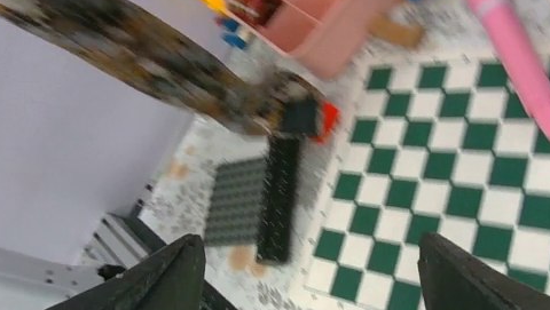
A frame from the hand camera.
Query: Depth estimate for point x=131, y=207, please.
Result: 93.2 centimetres.
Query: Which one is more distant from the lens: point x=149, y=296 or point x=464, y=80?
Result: Point x=464, y=80, it's more distant.
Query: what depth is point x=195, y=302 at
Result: About 13.5 centimetres from the camera.
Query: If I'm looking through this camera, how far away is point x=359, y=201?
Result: Around 57.6 centimetres.
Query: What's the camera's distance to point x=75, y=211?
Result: Looks like 88.5 centimetres.
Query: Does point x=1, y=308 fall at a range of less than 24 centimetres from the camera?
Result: no
